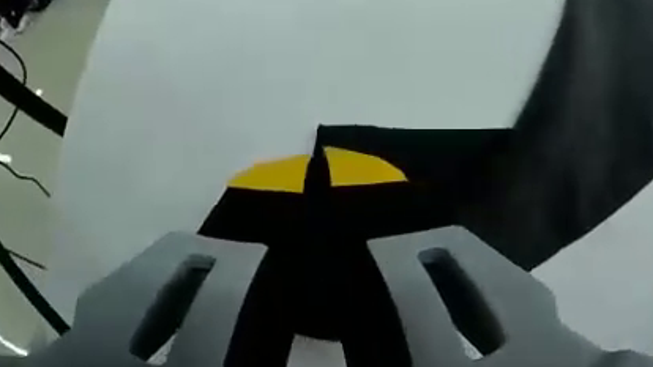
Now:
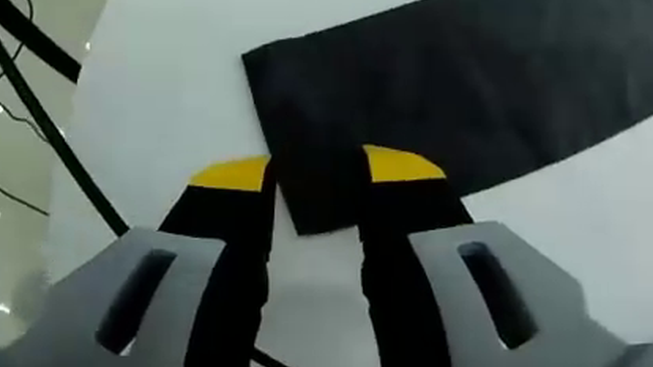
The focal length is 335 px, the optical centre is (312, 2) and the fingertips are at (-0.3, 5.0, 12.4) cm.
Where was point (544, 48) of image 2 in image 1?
[566, 97]
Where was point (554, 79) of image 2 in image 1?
[579, 133]
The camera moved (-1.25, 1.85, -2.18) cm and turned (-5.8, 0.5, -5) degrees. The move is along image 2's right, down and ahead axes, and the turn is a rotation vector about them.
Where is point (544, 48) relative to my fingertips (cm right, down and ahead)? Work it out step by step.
Same point in image 1: (566, 97)
Lens distortion: too large to triangulate
Depth by eye ≈ 14.1 cm
Right of the camera ≈ 12.0 cm
Down from the camera ≈ 2.3 cm
From the fingertips = (right, down, depth) − fingertips = (12.0, 2.3, 14.1) − (-0.3, 5.0, 12.4) = (12.3, -2.7, 1.7) cm
Between the fingers? no
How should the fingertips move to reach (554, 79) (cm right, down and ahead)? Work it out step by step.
Same point in image 1: (579, 133)
Lens distortion: too large to triangulate
Depth by eye ≈ 13.0 cm
Right of the camera ≈ 11.9 cm
Down from the camera ≈ 3.8 cm
From the fingertips = (right, down, depth) − fingertips = (11.9, 3.8, 13.0) − (-0.3, 5.0, 12.4) = (12.2, -1.2, 0.6) cm
Between the fingers? no
